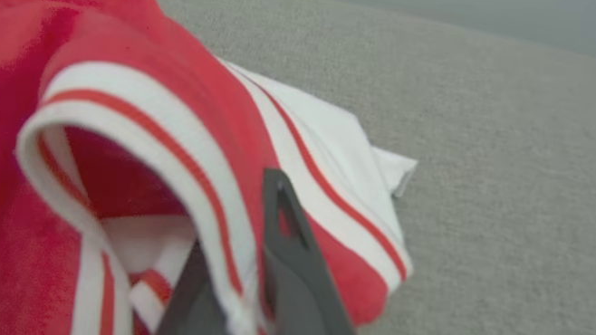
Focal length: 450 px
What is the distance between the camera and pixel (451,171) in mm?

205

Tell me if pixel (521,252) is beyond 100 mm from the camera. (yes/no)

yes

Need to know the nearer one: pixel (558,216) or pixel (380,82).

pixel (558,216)

